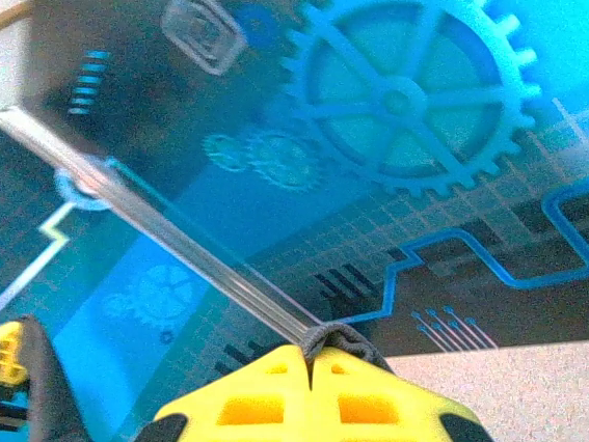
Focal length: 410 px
- How far away from the viewer does pixel (x=242, y=80) sit? Measure in inches. Roughly is fine.
= 21
- How far away from the viewer does pixel (x=203, y=84) sit? Measure in inches. Roughly is fine.
= 22
- How far away from the viewer does pixel (x=557, y=158) sit? Measure in inches. Roughly is fine.
= 17
